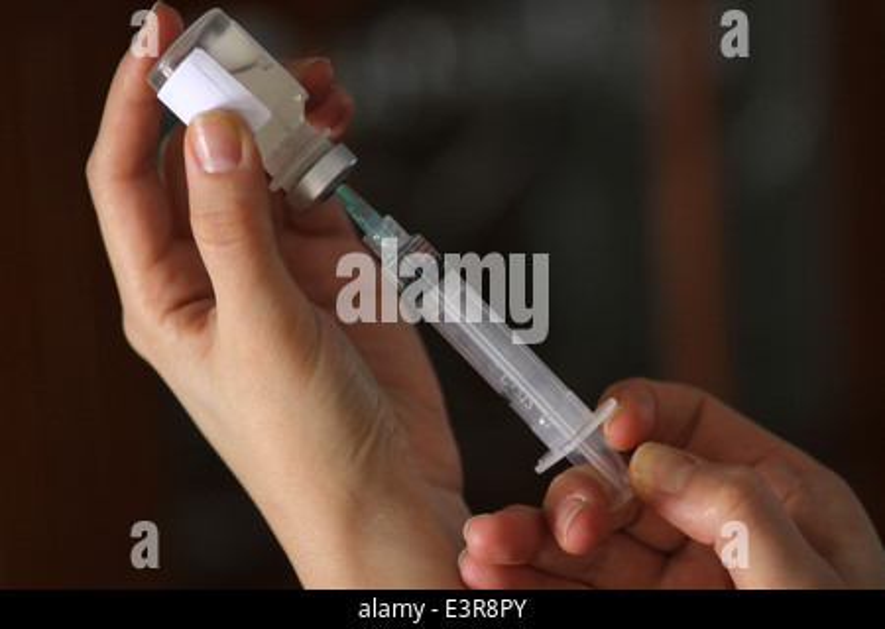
- Range to the white vial label? A rough figure will do. Tell me briefly.
- The camera is 38 cm from the white vial label.
